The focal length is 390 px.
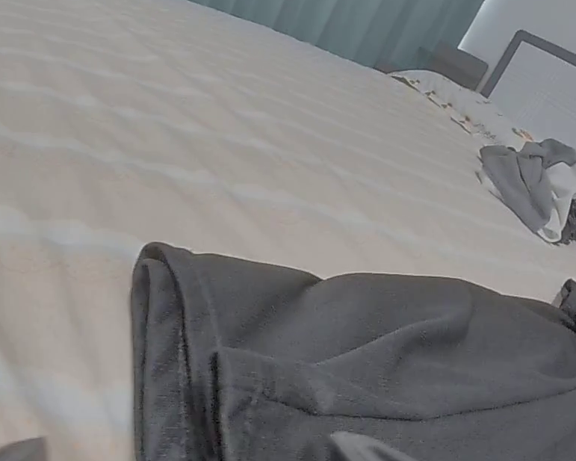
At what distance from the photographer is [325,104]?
57.7cm

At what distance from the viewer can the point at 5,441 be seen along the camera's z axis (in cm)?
8.0

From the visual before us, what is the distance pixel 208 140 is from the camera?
0.954 ft

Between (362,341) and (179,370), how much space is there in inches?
3.54

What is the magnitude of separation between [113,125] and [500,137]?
3.735ft

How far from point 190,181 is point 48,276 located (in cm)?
11.8

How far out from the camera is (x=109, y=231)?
0.546 ft

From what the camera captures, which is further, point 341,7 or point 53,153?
point 341,7

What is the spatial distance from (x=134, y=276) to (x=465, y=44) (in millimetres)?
2171

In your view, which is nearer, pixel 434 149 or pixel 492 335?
pixel 492 335

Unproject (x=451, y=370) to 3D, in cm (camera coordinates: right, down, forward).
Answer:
(9.1, 7.4, 20.4)

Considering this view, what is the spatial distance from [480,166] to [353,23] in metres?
1.163

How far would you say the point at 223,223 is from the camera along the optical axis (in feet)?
0.706

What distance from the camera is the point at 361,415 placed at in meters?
0.155

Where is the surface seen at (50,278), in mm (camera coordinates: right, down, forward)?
(-91, 18, 130)

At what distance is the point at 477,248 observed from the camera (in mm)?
396

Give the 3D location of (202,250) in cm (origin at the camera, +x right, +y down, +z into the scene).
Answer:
(-4.2, 1.0, 18.8)

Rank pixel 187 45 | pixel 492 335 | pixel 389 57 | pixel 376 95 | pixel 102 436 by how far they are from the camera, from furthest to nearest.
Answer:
1. pixel 389 57
2. pixel 376 95
3. pixel 187 45
4. pixel 492 335
5. pixel 102 436

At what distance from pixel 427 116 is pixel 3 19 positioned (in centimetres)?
96.9

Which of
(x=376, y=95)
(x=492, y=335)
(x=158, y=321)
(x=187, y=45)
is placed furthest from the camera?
(x=376, y=95)

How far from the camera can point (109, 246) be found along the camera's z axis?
15.9 centimetres

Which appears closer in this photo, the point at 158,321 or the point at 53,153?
the point at 158,321

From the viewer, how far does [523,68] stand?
151.7cm
